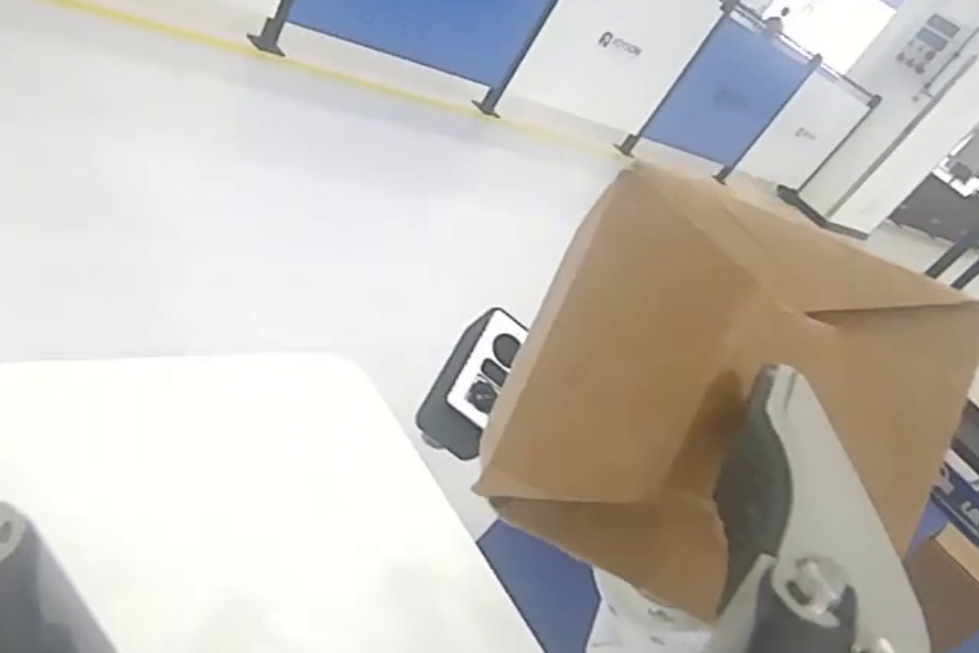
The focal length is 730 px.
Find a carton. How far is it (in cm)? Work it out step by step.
Position in the image: (673, 343)
Edge pixels: (645, 591), (817, 229)
Size in pixels = √((817 − 645)² + (591 − 229)²) = 401 px
True size ≈ 8.4 cm
Distance from the camera = focal length × true size ÷ size in pixels = 730 × 8.4 ÷ 401 = 15.3 cm
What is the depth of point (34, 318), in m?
1.54
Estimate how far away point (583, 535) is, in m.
0.15
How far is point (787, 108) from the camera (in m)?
5.39
